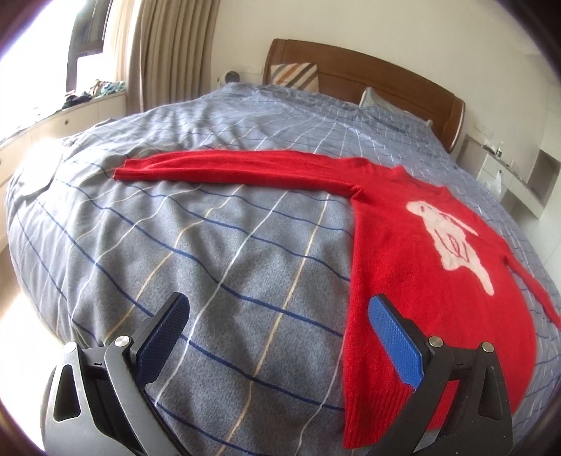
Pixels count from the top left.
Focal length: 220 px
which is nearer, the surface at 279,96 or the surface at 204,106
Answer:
the surface at 204,106
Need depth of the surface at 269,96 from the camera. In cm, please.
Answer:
92.8cm
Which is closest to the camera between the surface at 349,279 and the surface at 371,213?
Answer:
the surface at 349,279
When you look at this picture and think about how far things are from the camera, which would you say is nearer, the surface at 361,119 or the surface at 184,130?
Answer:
the surface at 184,130
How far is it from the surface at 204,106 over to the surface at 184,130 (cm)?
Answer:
29.3cm
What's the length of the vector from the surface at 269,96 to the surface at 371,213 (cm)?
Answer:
96.3cm
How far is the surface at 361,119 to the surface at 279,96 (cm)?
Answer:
46.6cm
